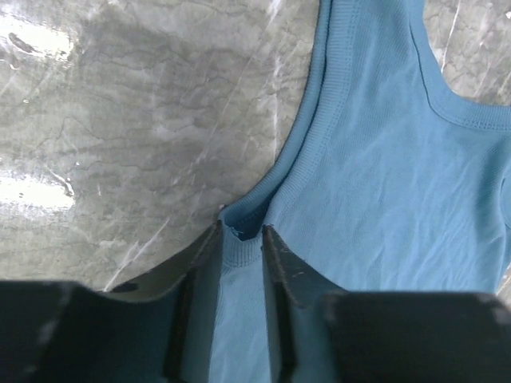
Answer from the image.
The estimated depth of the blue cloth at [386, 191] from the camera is 244 mm.
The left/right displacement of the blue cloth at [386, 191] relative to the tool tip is 108 mm to the right.
